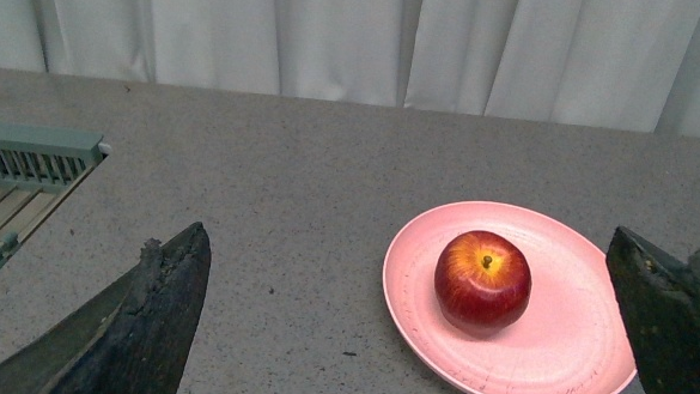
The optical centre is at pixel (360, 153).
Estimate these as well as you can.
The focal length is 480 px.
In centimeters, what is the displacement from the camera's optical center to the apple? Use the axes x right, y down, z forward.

(9.7, 9.9, 37.7)

